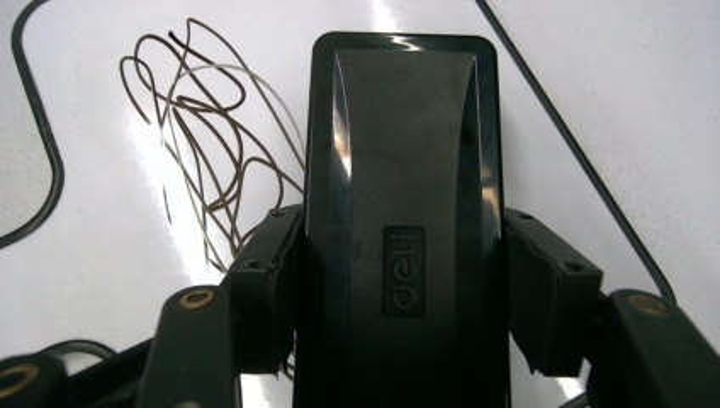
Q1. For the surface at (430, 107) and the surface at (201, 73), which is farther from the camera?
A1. Out of the surface at (430, 107) and the surface at (201, 73), the one further from the camera is the surface at (201, 73).

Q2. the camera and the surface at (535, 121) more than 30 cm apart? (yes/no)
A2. no

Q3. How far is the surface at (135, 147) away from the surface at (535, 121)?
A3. A string stretched from the surface at (135, 147) to the surface at (535, 121) would measure 13.8 cm.

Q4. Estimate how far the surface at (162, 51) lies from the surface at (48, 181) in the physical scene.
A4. A straight line from the surface at (48, 181) to the surface at (162, 51) would be 5.9 cm long.

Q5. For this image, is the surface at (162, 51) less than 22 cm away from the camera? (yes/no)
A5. yes

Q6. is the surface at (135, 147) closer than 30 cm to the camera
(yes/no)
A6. yes

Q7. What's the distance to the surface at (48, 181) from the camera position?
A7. The estimated depth of the surface at (48, 181) from the camera is 12.5 cm.

